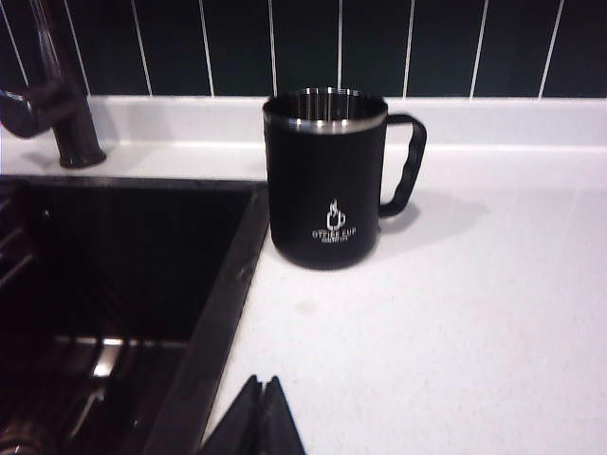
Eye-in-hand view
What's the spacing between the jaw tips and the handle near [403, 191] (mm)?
261 mm.
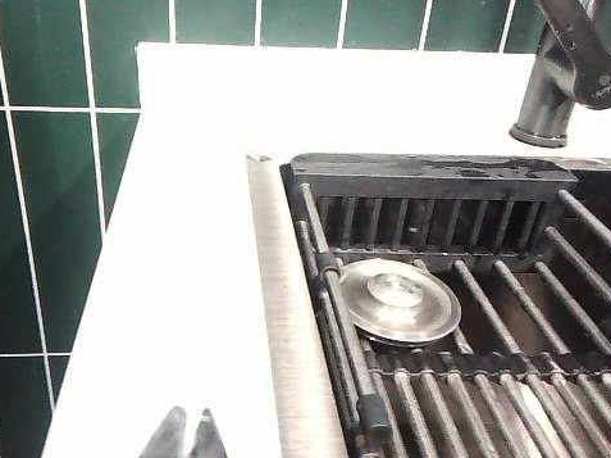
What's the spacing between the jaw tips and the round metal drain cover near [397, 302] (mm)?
308 mm.
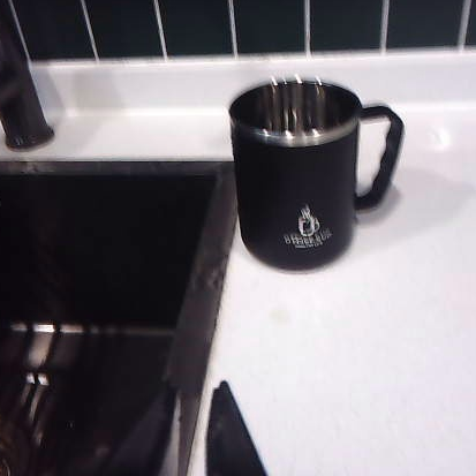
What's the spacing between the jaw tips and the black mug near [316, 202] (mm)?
241 mm.
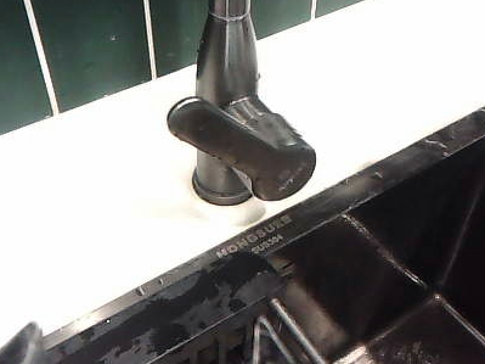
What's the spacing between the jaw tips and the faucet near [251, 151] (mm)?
193 mm.
